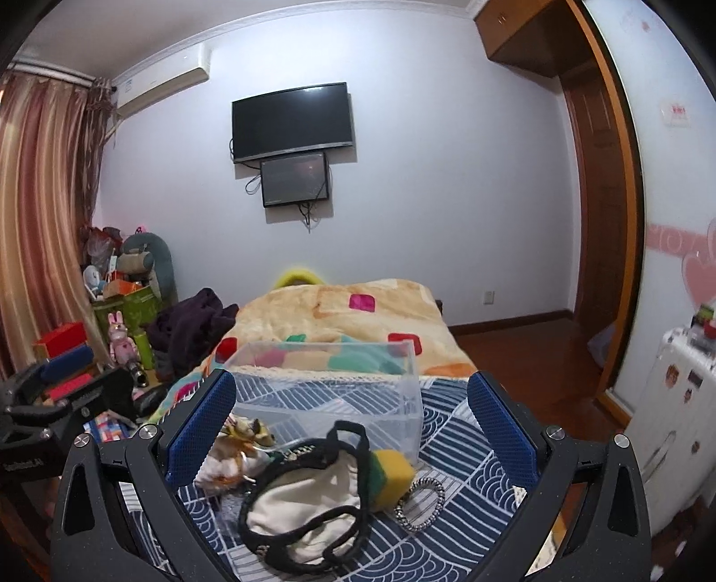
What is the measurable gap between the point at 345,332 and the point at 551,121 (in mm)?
2194

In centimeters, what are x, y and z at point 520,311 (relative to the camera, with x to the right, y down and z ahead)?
(127.9, 10.1, 180.6)

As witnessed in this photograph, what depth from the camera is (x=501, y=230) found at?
1624 mm

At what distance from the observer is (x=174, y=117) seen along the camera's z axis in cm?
134.0

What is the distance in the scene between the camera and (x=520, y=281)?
5.686 feet

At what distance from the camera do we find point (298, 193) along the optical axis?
1.477 m

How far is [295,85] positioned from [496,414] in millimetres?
1893

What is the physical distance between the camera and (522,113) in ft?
4.466

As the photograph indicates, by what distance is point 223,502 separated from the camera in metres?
0.183

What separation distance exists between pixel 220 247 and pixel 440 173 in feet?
4.782

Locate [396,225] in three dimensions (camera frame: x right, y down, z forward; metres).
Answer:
(0.279, -0.436, 1.615)

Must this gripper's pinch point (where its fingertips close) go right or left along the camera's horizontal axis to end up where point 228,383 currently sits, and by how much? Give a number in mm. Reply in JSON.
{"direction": "left", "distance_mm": 48}

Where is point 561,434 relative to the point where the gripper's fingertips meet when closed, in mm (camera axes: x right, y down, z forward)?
(65, 6, -69)

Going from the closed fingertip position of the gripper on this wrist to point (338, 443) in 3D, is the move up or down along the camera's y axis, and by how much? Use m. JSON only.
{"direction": "down", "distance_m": 0.079}

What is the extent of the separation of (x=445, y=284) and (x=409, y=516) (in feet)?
5.478

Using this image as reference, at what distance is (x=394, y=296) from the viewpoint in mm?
934

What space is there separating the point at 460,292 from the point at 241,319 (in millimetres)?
1405

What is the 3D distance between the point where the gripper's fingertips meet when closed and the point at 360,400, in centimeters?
26.4

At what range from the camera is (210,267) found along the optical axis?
1.664 m

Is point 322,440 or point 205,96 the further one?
point 205,96

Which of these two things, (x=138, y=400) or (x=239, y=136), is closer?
(x=138, y=400)

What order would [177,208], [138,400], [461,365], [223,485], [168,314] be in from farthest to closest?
[177,208], [168,314], [138,400], [461,365], [223,485]

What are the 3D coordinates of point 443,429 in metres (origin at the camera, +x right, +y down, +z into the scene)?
(0.111, 0.156, 0.291)

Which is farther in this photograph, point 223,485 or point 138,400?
point 138,400

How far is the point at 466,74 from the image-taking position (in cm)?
129.4

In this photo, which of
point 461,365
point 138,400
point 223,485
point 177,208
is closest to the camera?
point 223,485

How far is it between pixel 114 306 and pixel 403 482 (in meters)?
1.793
